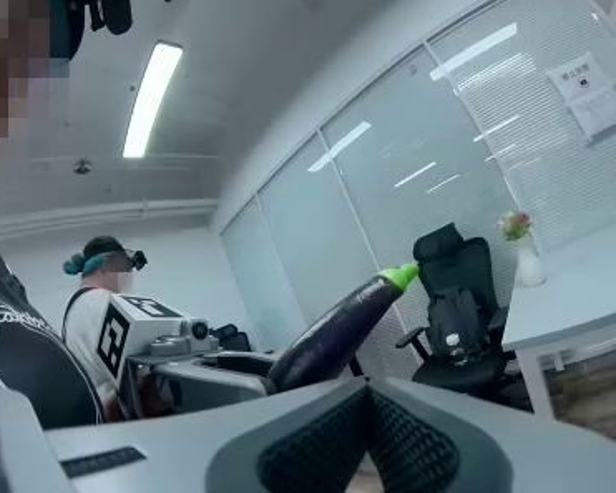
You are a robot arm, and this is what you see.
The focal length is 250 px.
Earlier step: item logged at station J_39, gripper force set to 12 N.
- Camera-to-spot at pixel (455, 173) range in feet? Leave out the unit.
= 5
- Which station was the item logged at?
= The item was logged at station J_39.
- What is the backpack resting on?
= A black office chair
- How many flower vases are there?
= One
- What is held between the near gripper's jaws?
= Nothing
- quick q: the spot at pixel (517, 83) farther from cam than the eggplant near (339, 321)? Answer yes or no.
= yes
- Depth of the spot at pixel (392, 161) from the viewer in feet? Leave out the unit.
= 6
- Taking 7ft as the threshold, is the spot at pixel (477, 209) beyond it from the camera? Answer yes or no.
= no
